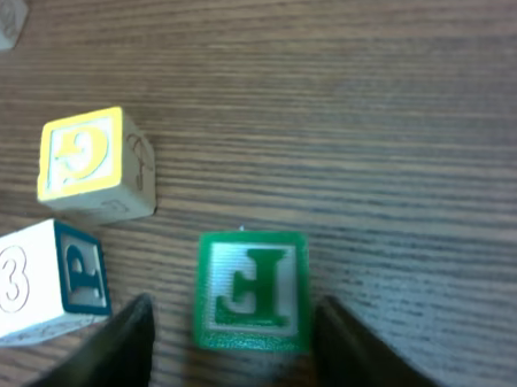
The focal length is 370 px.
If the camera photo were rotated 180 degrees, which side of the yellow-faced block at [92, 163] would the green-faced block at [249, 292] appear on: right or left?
left
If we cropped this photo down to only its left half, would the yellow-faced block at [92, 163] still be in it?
yes
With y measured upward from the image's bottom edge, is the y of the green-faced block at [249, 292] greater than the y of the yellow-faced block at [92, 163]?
no
